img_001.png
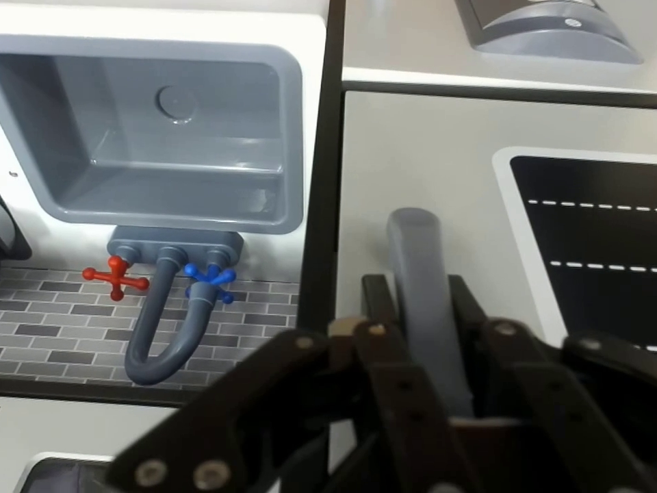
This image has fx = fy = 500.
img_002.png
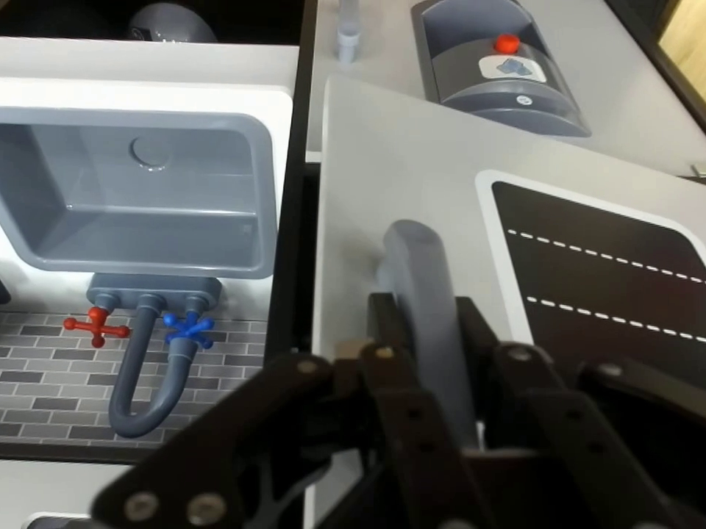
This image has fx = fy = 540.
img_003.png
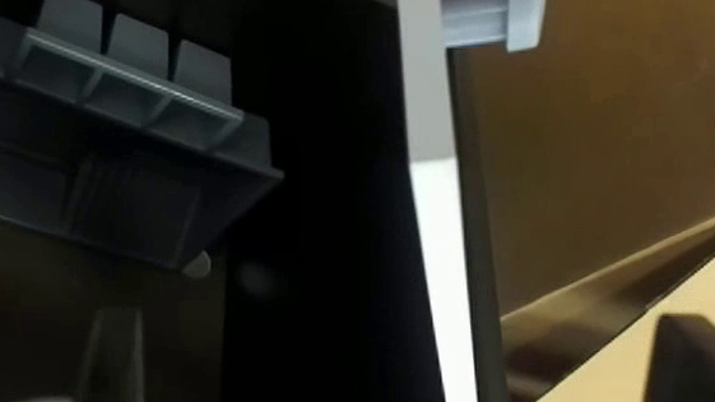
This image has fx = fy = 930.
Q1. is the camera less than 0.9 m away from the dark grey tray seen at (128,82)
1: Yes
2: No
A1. 1: Yes

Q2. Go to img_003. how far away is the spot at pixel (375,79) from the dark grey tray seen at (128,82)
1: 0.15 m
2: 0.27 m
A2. 1: 0.15 m

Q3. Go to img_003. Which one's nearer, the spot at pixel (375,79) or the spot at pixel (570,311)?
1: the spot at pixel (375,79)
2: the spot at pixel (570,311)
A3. 1: the spot at pixel (375,79)

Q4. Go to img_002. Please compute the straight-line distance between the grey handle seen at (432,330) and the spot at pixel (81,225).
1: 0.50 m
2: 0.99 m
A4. 1: 0.50 m

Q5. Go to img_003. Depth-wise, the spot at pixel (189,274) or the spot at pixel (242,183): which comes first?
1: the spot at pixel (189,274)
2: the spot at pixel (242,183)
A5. 2: the spot at pixel (242,183)

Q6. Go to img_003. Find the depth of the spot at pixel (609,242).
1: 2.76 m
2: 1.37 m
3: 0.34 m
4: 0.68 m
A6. 4: 0.68 m

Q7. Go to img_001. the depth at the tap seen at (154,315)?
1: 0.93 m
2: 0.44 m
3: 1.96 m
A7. 2: 0.44 m

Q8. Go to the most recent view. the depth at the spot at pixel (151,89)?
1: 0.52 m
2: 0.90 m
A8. 1: 0.52 m

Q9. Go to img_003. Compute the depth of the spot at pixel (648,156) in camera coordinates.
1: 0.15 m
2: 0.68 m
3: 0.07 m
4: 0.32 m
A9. 2: 0.68 m

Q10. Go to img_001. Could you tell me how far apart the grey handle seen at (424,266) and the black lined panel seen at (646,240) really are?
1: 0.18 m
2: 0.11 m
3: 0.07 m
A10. 2: 0.11 m

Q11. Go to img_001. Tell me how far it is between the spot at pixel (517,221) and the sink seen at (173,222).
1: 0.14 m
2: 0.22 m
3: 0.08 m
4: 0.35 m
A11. 4: 0.35 m

